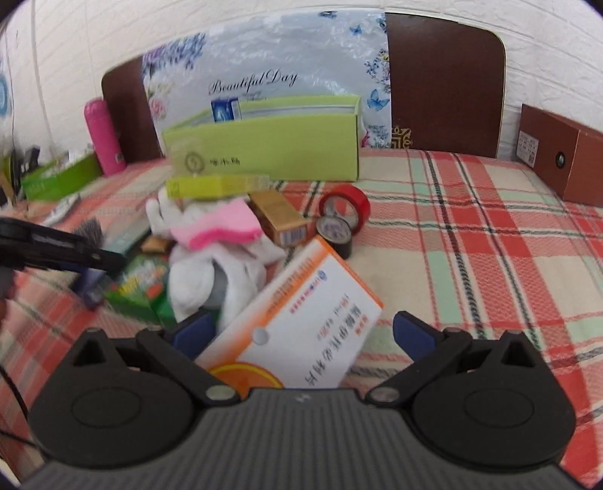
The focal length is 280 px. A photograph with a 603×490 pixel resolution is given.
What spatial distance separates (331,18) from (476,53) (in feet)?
0.824

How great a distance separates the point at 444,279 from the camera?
212 mm

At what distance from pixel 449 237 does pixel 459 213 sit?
0.165ft

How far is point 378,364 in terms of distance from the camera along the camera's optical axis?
0.528 ft

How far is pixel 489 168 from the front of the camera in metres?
0.357

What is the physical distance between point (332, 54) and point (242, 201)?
32.4 cm

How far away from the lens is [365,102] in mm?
423

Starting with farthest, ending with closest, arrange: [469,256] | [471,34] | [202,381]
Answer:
[471,34]
[469,256]
[202,381]

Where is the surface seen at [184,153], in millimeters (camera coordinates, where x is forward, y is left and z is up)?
(370, 174, 134)

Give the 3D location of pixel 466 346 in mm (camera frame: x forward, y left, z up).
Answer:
(73, -51, -32)

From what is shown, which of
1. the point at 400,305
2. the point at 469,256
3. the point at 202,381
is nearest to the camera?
the point at 202,381

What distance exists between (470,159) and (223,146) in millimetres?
381

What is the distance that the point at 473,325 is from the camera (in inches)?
6.78

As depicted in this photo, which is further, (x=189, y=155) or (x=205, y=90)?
(x=205, y=90)

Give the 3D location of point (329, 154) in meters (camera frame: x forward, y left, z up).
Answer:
(0.334, -0.032, 0.113)

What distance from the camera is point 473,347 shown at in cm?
7.5

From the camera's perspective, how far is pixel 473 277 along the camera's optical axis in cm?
20.8

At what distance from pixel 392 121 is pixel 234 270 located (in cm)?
39.5

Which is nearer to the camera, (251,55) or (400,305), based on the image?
(400,305)

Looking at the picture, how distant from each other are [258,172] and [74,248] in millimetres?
262

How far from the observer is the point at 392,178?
35.5 cm

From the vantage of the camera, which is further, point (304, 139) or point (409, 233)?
point (304, 139)

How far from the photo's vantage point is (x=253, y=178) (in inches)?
12.12
